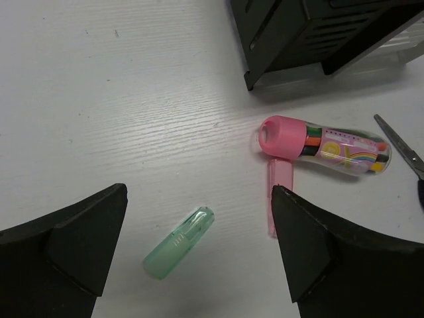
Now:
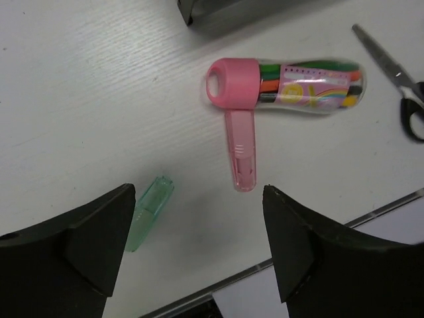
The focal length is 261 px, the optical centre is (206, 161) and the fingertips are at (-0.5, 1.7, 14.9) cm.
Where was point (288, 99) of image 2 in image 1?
[326, 155]
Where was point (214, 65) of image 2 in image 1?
[269, 120]
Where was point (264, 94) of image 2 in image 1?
[307, 148]
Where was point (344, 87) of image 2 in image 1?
[373, 152]
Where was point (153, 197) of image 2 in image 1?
[193, 225]
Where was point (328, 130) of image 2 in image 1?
[356, 196]
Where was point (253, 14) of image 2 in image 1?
[299, 93]
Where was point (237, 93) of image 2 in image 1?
[286, 142]
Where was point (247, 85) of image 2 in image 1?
[295, 137]
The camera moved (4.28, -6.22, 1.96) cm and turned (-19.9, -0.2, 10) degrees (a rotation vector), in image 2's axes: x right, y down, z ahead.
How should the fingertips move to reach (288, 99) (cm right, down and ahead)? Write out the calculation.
In image 1: (326, 155)
Lens distortion: small
Without the rotation = (326, 155) rotated by (19.9, 0.2, -10) degrees = (326, 36)
Disparity in y = 36 - 99 = -63 px
Pixels from centre = 36 - 161 = -125 px
Depth = (focal length × move down - pixels from centre × move ahead) / disparity = (261 × (-6.22) - (-125) × 1.96) / (-63) = (-1623.42 - (-245)) / (-63) = -1378.42 / (-63) = 21.9 cm
Right of the camera = (x - centre x) × depth / focal length = (288 - 206) × 21.9 / 261 = 6.9 cm
Down from the camera = (y - centre y) × depth / focal length = (99 - 161) × 21.9 / 261 = -5.2 cm
Offset = (right, down, depth) - fingertips = (6.9, -5.2, 21.9) - (-0.5, 1.7, 14.9) = (7.4, -6.9, 7.0) cm
Between the fingers? no
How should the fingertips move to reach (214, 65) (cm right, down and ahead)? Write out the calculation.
In image 1: (269, 120)
Lens distortion: small
Without the rotation = (269, 120) rotated by (19.9, 0.2, -10) degrees = (261, 5)
Disparity in y = 5 - 65 = -60 px
Pixels from centre = 5 - 161 = -156 px
Depth = (focal length × move down - pixels from centre × move ahead) / disparity = (261 × (-6.22) - (-156) × 1.96) / (-60) = (-1623.42 - (-305.76)) / (-60) = -1317.66 / (-60) = 22.0 cm
Right of the camera = (x - centre x) × depth / focal length = (214 - 206) × 22.0 / 261 = 0.7 cm
Down from the camera = (y - centre y) × depth / focal length = (65 - 161) × 22.0 / 261 = -8.1 cm
Offset = (right, down, depth) - fingertips = (0.7, -8.1, 22.0) - (-0.5, 1.7, 14.9) = (1.2, -9.8, 7.1) cm
Between the fingers? no
